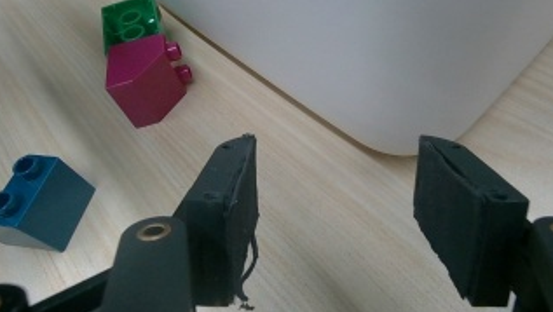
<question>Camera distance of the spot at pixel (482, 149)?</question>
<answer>Approximately 6.5 inches</answer>
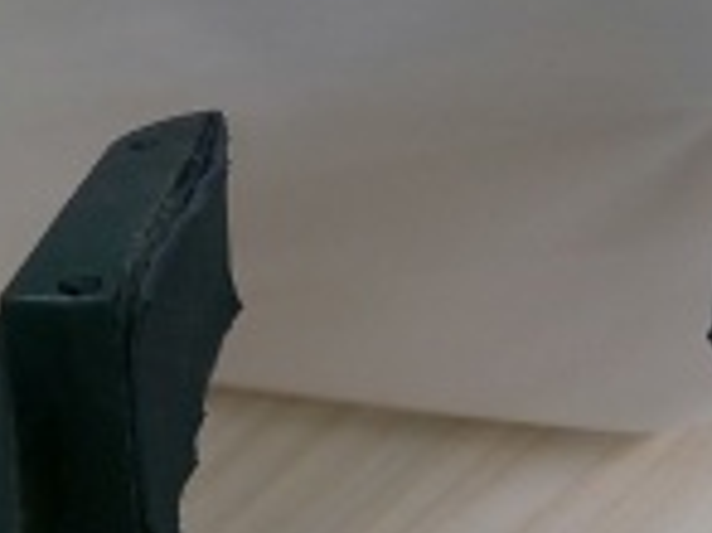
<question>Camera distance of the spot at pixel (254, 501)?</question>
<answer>Approximately 7.6 inches</answer>
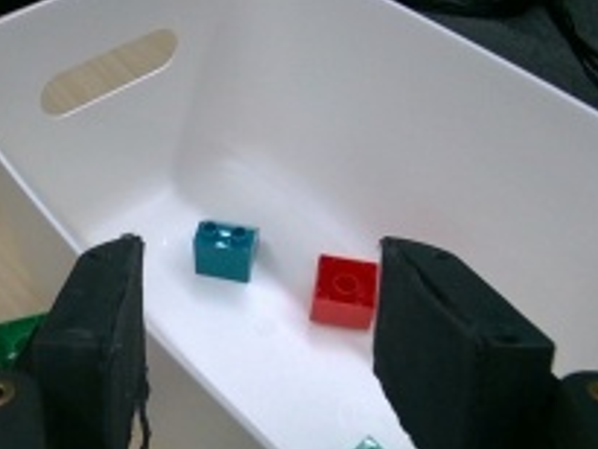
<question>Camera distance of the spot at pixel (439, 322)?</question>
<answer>Approximately 3.2 inches</answer>
